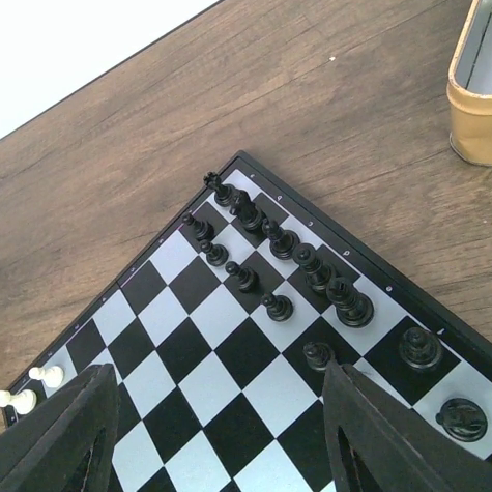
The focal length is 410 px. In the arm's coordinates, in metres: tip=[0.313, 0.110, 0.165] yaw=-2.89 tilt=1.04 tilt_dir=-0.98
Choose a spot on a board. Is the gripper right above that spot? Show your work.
Board: at (221, 413)
Spot straight below the gripper: (359, 434)
Gap right in the picture ≈ -0.073 m
Gap up in the picture ≈ 0.012 m
Picture right, in the arm's axes = (cos(yaw), sin(yaw)) = (cos(-2.89), sin(-2.89)) = (-0.969, -0.249)
Picture up, in the arm's axes = (-sin(yaw), cos(yaw)) = (0.249, -0.969)
Move = gap right × picture right + gap up × picture up = -0.073 × (-0.969, -0.249) + 0.012 × (0.249, -0.969) = (0.074, 0.007) m
Target = tip + move = (0.313, 0.110) + (0.074, 0.007) = (0.387, 0.117) m
Distance to move = √(0.074² + 0.007²) = 0.074 m
Lined up (within 0.02 m)? 0.074 ≥ 0.02, so no
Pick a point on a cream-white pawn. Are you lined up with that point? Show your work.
Cream-white pawn: at (23, 401)
Spot straight below the gripper: (359, 434)
Gap right in the picture ≈ -0.236 m
Gap up in the picture ≈ 0.027 m
Picture right, in the arm's axes = (cos(yaw), sin(yaw)) = (cos(-2.89), sin(-2.89)) = (-0.969, -0.249)
Picture up, in the arm's axes = (-sin(yaw), cos(yaw)) = (0.249, -0.969)
Move = gap right × picture right + gap up × picture up = -0.236 × (-0.969, -0.249) + 0.027 × (0.249, -0.969) = (0.235, 0.033) m
Target = tip + move = (0.313, 0.110) + (0.235, 0.033) = (0.548, 0.143) m
Distance to move = √(0.235² + 0.033²) = 0.237 m
Lined up (within 0.02 m)? 0.237 ≥ 0.02, so no
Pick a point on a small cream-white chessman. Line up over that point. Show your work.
Small cream-white chessman: at (51, 375)
Spot straight below the gripper: (359, 434)
Gap right in the picture ≈ -0.212 m
Gap up in the picture ≈ 0.044 m
Picture right, in the arm's axes = (cos(yaw), sin(yaw)) = (cos(-2.89), sin(-2.89)) = (-0.969, -0.249)
Picture up, in the arm's axes = (-sin(yaw), cos(yaw)) = (0.249, -0.969)
Move = gap right × picture right + gap up × picture up = -0.212 × (-0.969, -0.249) + 0.044 × (0.249, -0.969) = (0.216, 0.010) m
Target = tip + move = (0.313, 0.110) + (0.216, 0.010) = (0.529, 0.120) m
Distance to move = √(0.216² + 0.010²) = 0.216 m
Lined up already (within 0.02 m)? 0.216 ≥ 0.02, so no
